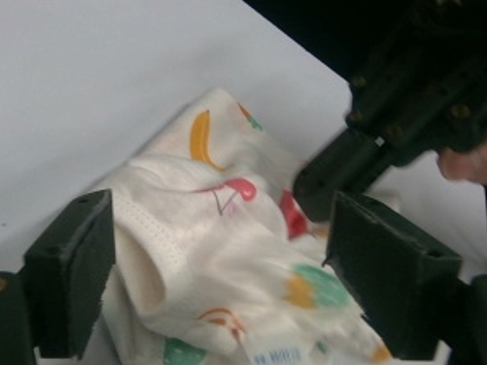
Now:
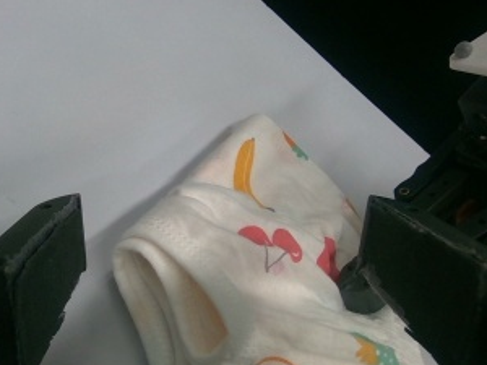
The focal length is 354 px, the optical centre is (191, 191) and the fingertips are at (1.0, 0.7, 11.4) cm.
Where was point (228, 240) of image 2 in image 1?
[174, 202]
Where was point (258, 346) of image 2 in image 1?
[198, 299]
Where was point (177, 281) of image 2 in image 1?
[124, 246]
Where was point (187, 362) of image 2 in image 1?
[138, 321]
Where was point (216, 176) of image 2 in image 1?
[170, 148]
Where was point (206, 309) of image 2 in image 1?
[150, 269]
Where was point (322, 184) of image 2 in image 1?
[279, 148]
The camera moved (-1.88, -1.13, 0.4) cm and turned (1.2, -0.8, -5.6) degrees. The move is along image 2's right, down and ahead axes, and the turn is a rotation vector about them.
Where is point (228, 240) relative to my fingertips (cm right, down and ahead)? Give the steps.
Match in image 1: (174, 202)
Lens distortion: small
With the camera's turn undone = (174, 202) rotated by (-1.2, 0.8, 5.6) degrees = (178, 208)
Parallax in x = 178 - 228 = -50 px
Pixels from centre = 178 - 191 = -13 px
Depth = (focal length * move right - pixels from centre * move ahead) / parallax = (354 * (-1.88) - (-13) * 0.4) / (-50) = (-665.52 - (-5.2)) / (-50) = -660.32 / (-50) = 13.2 cm
Right of the camera = (x - centre x) * depth / focal length = (228 - 191) * 13.2 / 354 = 1.4 cm
Down from the camera = (y - centre y) * depth / focal length = (240 - 191) * 13.2 / 354 = 1.8 cm
From the fingertips = (right, down, depth) - fingertips = (1.4, 1.8, 13.2) - (1.0, 0.7, 11.4) = (0.4, 1.1, 1.8) cm
Would closing now pinch that exact spot? maybe
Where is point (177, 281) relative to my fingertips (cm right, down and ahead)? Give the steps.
Match in image 1: (124, 246)
Lens distortion: small
With the camera's turn undone = (124, 246) rotated by (-1.2, 0.8, 5.6) degrees = (123, 247)
Parallax in x = 123 - 177 = -54 px
Pixels from centre = 123 - 191 = -68 px
Depth = (focal length * move right - pixels from centre * move ahead) / parallax = (354 * (-1.88) - (-68) * 0.4) / (-54) = (-665.52 - (-27.2)) / (-54) = -638.32 / (-54) = 11.8 cm
Right of the camera = (x - centre x) * depth / focal length = (177 - 191) * 11.8 / 354 = -0.5 cm
Down from the camera = (y - centre y) * depth / focal length = (281 - 191) * 11.8 / 354 = 3.0 cm
From the fingertips = (right, down, depth) - fingertips = (-0.5, 3.0, 11.8) - (1.0, 0.7, 11.4) = (-1.5, 2.3, 0.4) cm
Would closing now pinch that exact spot? no
